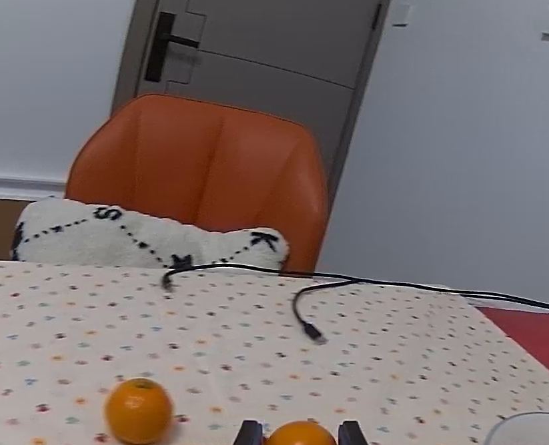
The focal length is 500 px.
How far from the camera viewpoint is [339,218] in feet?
6.253

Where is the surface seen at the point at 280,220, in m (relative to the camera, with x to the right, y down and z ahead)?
(0.011, -0.004, 0.891)

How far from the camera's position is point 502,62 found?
1222 mm

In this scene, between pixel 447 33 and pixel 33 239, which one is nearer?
pixel 33 239

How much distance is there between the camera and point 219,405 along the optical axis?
1.018 feet

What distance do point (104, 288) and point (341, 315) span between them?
0.786ft

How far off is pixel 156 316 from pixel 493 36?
4.204 feet

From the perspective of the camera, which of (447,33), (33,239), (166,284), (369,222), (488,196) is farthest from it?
(369,222)

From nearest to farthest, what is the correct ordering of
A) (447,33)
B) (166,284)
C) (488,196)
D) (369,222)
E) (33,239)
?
(166,284), (33,239), (488,196), (447,33), (369,222)

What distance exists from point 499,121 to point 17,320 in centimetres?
123.1

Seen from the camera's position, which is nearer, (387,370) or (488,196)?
(387,370)

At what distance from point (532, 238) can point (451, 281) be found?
0.975 ft

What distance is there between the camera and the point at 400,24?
1689 millimetres

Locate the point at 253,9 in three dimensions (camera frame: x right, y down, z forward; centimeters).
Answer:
(-7.9, -74.9, 162.2)

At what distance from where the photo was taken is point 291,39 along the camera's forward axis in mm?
1705

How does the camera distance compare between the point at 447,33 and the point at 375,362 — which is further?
the point at 447,33

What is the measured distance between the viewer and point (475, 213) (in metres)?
1.262

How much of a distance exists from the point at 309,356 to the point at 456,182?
1.091 meters

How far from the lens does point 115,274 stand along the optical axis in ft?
1.555

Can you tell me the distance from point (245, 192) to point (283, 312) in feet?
1.579

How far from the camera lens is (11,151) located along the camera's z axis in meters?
1.485

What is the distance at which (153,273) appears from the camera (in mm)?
497

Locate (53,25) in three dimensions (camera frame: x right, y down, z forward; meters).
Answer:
(-0.710, -0.667, 1.414)
